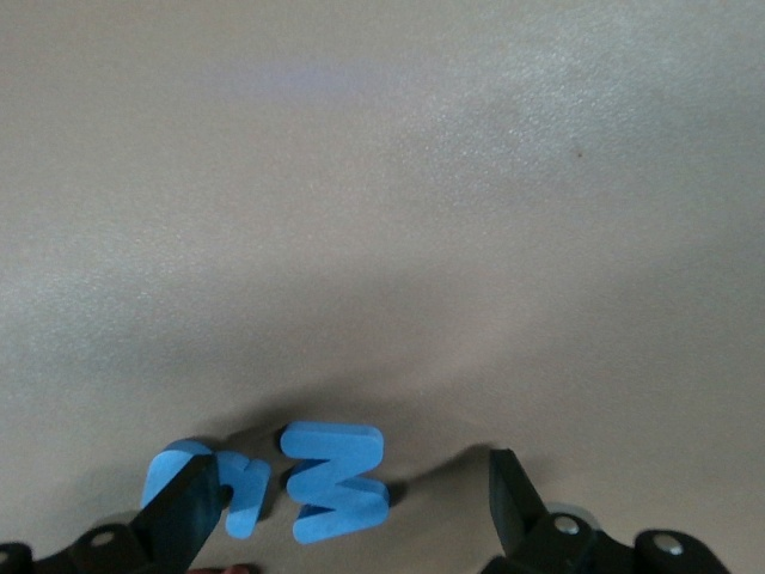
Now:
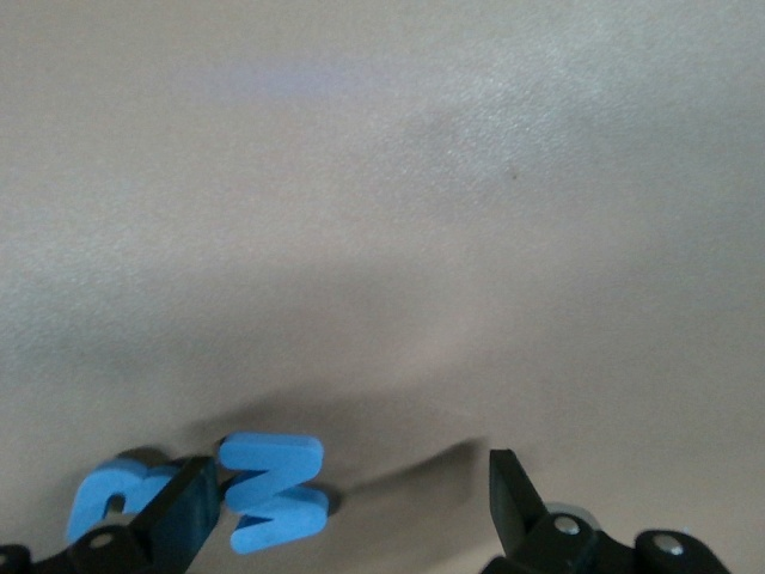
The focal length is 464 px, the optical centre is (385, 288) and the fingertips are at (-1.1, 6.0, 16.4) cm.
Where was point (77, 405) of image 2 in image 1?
[142, 393]
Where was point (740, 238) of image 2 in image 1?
out of view
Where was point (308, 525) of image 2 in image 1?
[370, 516]
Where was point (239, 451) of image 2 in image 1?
[301, 440]
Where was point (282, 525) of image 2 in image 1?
[344, 515]
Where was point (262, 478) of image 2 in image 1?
[323, 468]
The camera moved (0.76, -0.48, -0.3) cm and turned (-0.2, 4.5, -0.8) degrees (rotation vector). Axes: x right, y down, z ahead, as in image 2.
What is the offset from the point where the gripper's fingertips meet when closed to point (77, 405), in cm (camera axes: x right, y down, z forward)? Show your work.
Same point in image 1: (142, 393)
Lens distortion: small, but there's too little parallax to triangulate reliably
Depth ≈ 14.6 cm
Right of the camera = (x - centre x) * depth / focal length = (77 - 385) * 14.6 / 464 = -9.7 cm
Down from the camera = (y - centre y) * depth / focal length = (405 - 288) * 14.6 / 464 = 3.7 cm
Offset = (right, down, depth) - fingertips = (-9.7, 3.7, 14.6) - (-1.1, 6.0, 16.4) = (-8.6, -2.3, -1.8) cm
Would the fingertips close on that exact spot? no
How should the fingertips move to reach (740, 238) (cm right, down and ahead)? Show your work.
Same point in image 1: out of view, so can't triangulate
Depth ≈ 15.6 cm
Right of the camera ≈ 12.1 cm
Down from the camera ≈ -1.7 cm
Offset = (right, down, depth) - fingertips = (12.1, -1.7, 15.6) - (-1.1, 6.0, 16.4) = (13.2, -7.7, -0.8) cm
Would the fingertips close on that exact spot? no
